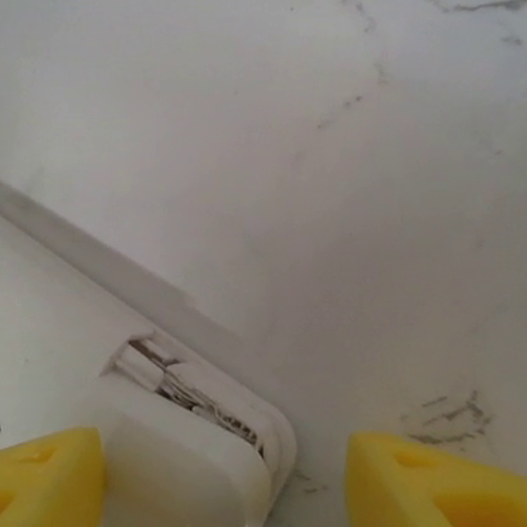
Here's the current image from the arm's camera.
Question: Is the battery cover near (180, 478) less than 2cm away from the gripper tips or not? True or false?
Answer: True

